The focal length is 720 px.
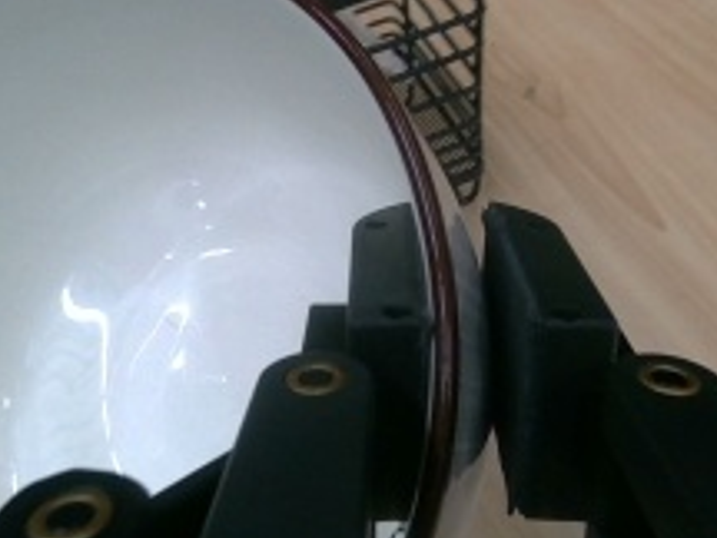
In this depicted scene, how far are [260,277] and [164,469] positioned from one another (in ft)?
0.157

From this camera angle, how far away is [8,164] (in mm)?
165

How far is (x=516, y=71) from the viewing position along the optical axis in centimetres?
34.9

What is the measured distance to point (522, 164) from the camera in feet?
1.043

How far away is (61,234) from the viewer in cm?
17.2

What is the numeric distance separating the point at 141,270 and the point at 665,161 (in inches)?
9.32

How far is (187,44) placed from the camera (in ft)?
0.458

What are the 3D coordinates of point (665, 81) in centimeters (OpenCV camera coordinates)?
(14.6, -8.9, 33.5)

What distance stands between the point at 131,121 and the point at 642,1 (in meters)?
0.305

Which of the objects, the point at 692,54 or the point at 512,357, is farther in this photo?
the point at 692,54

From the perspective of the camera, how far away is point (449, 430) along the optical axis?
7.8 cm

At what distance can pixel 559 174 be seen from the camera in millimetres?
313

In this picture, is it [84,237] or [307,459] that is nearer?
[307,459]

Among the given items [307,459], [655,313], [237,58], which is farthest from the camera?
[655,313]

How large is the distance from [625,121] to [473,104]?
102 mm

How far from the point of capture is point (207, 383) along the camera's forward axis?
6.54 inches

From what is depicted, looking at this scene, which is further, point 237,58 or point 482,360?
point 237,58

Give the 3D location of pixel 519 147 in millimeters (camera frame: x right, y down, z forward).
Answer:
(73, -55, 323)

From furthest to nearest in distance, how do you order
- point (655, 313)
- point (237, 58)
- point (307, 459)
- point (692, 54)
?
1. point (692, 54)
2. point (655, 313)
3. point (237, 58)
4. point (307, 459)

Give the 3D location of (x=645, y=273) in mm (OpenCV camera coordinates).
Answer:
(114, 2, 283)

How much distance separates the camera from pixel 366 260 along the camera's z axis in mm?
88

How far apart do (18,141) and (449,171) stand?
167 millimetres
